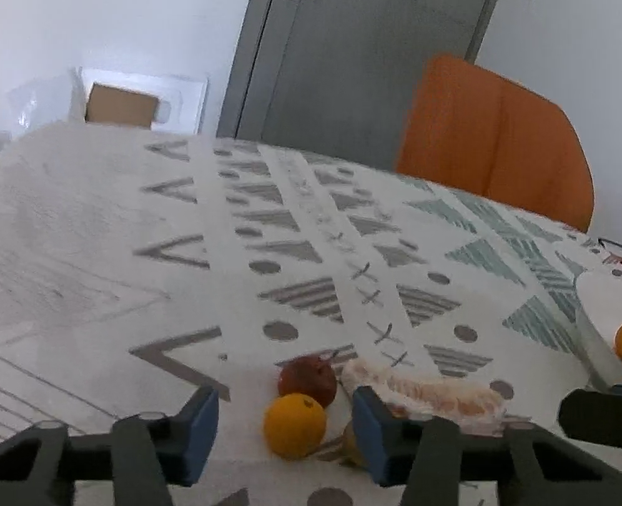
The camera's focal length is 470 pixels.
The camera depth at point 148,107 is 1.49 meters.
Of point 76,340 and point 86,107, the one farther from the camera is point 86,107.
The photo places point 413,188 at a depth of 0.49 meters.
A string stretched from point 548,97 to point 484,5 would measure 0.55 meters.
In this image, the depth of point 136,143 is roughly 0.39 meters.
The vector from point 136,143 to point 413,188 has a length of 0.29 meters.
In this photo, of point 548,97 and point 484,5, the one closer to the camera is point 548,97.
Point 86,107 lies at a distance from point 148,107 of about 0.22 meters.
